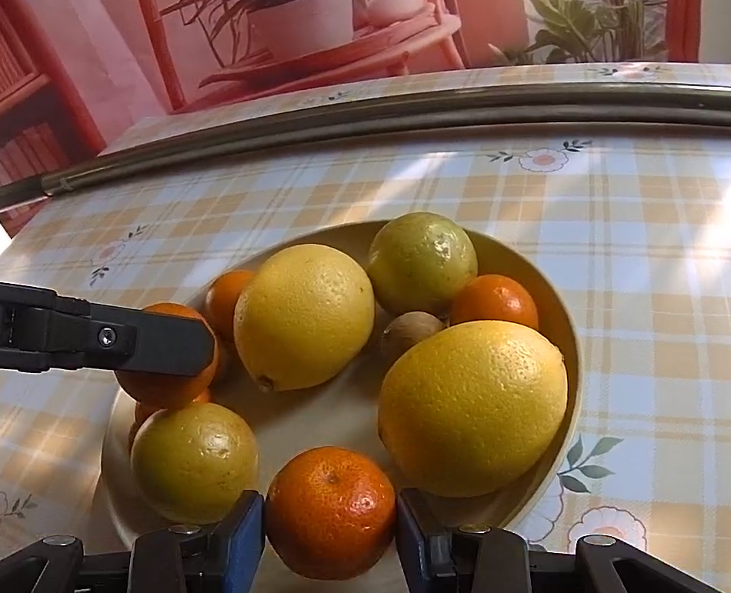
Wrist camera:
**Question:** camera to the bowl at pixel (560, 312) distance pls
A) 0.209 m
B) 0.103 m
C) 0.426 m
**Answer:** A

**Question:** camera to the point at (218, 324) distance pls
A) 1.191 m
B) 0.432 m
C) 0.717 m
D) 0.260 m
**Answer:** D

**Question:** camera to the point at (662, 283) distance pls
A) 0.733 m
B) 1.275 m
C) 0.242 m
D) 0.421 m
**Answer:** C

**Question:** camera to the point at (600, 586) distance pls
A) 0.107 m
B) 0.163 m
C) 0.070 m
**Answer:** C

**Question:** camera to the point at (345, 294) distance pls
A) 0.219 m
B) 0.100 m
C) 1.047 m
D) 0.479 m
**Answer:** A

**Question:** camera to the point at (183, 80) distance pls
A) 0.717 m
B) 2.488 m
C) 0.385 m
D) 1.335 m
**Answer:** A

